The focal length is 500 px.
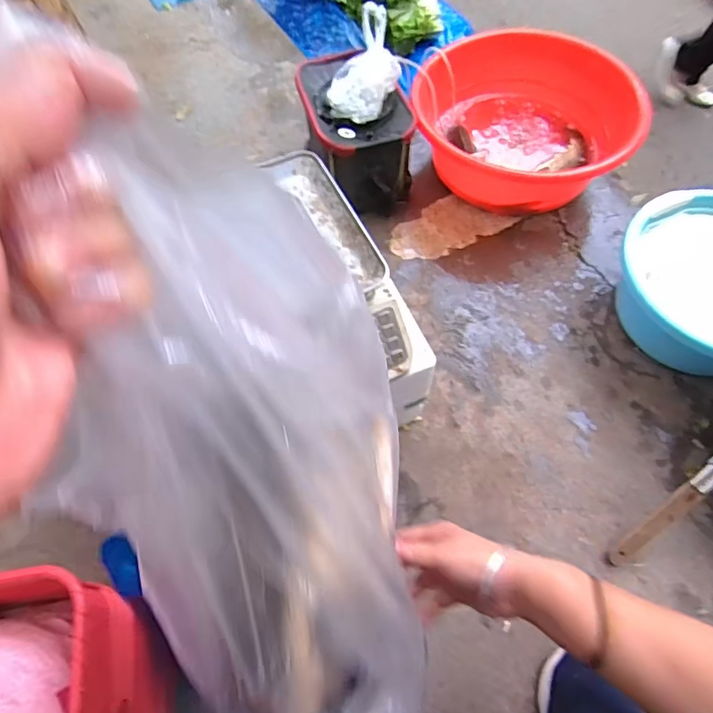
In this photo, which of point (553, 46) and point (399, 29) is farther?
point (399, 29)

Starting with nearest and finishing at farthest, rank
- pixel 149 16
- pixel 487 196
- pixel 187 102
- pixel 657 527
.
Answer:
pixel 657 527 → pixel 487 196 → pixel 187 102 → pixel 149 16

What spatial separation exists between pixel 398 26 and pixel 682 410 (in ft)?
3.771

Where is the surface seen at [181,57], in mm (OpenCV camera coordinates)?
(-484, -827, 1376)

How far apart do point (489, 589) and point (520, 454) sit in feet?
1.658

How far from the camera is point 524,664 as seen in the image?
0.716 meters

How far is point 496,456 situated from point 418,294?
1.185 feet

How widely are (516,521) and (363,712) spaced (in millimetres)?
608

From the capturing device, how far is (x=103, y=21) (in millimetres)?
1462

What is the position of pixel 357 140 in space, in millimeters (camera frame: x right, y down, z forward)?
(2, -417, 961)

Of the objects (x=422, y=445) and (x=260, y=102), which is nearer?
(x=422, y=445)

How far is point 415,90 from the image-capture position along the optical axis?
106.6 centimetres

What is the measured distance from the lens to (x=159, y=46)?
1429 mm

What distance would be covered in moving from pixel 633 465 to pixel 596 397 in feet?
0.424

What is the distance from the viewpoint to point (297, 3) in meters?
1.499

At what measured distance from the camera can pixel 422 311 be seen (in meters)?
1.011

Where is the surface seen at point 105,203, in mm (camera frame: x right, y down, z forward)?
(-65, -39, 128)

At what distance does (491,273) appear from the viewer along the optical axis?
3.374 feet

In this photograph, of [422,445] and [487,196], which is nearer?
[422,445]

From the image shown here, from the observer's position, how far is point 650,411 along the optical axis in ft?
2.926

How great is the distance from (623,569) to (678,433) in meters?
0.278

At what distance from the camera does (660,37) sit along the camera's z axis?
2.111m

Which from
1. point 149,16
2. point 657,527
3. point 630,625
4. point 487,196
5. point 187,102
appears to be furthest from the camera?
point 149,16
